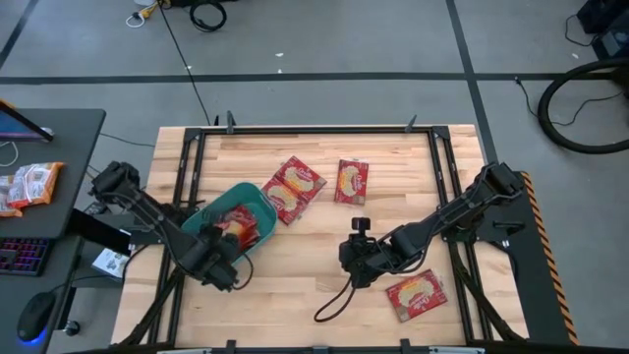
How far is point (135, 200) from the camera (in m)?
0.63
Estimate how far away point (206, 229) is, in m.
0.81
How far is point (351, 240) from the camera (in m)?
0.83
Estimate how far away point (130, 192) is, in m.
0.63
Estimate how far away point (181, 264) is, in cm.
61.2
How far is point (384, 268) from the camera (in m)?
0.69
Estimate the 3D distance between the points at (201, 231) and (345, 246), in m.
0.37
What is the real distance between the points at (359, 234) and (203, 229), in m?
0.40
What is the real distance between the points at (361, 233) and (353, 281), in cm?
12.4
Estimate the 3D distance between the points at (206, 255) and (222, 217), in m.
0.17
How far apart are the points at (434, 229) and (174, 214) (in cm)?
69.1
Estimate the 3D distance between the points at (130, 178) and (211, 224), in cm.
22.5
